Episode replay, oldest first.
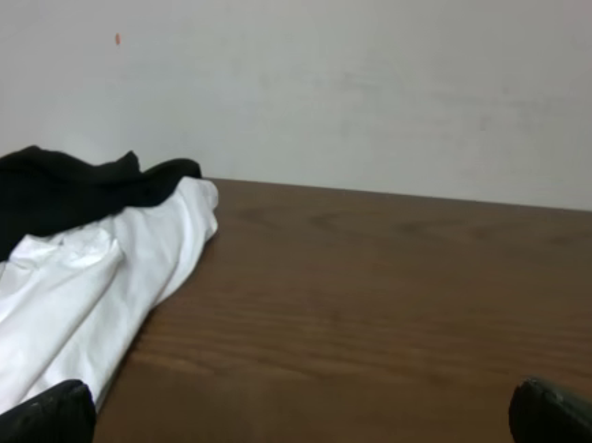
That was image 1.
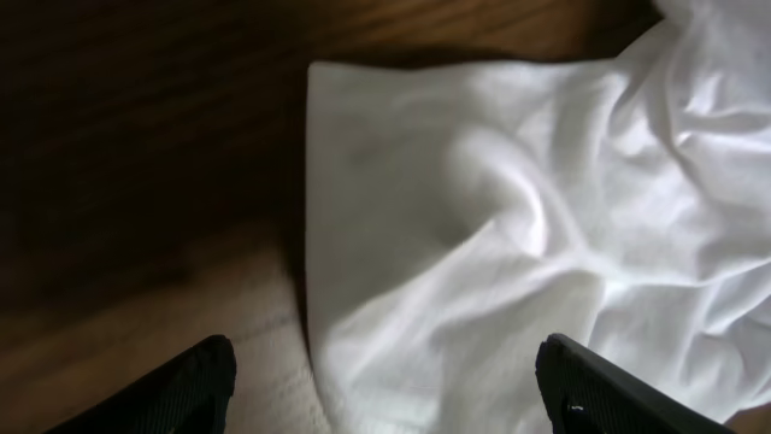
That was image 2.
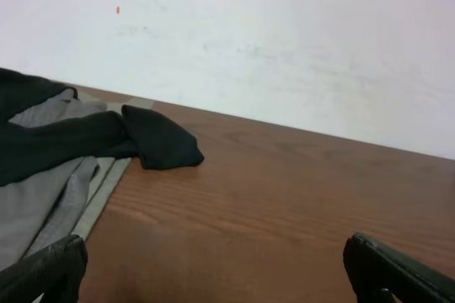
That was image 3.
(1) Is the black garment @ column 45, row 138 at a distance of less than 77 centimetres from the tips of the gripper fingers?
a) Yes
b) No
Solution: a
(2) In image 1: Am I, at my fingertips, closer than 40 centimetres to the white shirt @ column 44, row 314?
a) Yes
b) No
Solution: a
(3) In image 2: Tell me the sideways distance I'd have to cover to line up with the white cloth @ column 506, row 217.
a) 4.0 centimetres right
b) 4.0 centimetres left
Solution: a
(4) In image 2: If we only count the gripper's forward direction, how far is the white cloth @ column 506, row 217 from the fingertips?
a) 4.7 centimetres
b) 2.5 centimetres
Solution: a
